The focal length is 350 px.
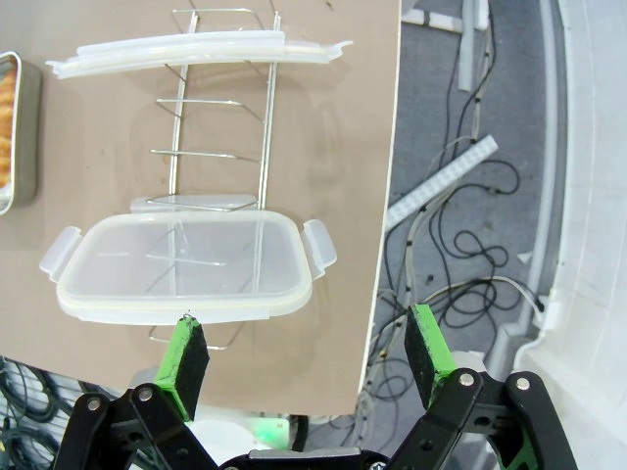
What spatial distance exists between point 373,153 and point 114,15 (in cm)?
32.7

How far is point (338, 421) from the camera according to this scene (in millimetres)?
1398

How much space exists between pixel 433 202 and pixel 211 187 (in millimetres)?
1078

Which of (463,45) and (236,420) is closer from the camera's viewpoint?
(236,420)

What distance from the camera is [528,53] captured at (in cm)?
112.0

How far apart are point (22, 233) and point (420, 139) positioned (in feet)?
3.94

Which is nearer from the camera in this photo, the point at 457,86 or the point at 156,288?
the point at 156,288

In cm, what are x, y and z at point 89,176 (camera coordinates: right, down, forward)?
(-24.2, -7.2, 33.0)

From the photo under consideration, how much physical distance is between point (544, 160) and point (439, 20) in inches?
27.29

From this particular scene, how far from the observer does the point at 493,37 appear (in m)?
1.11

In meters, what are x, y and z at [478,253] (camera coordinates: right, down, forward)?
(0.649, 0.040, 1.300)

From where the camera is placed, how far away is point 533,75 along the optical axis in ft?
3.74

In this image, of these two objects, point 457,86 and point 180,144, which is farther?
point 457,86

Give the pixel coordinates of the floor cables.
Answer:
(470, 246)

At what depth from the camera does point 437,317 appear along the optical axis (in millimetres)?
1350

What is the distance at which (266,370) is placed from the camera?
0.38 metres

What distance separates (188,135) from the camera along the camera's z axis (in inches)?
12.80

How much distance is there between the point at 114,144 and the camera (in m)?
0.32
